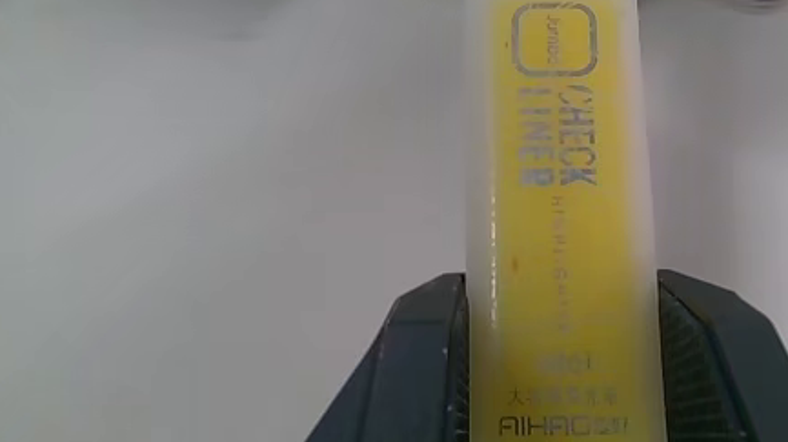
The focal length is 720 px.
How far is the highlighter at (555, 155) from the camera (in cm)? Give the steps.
Actual size ≈ 2.2 cm
Endpoints: (472, 158), (645, 153)
Apparent size = √((645 - 472)² + (158 - 153)²) = 173 px
Distance = focal length × actual size / apparent size = 720 × 2.2 / 173 = 9.2 cm
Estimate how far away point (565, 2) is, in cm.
9.7
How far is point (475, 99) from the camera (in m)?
0.10
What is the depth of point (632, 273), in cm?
8.7
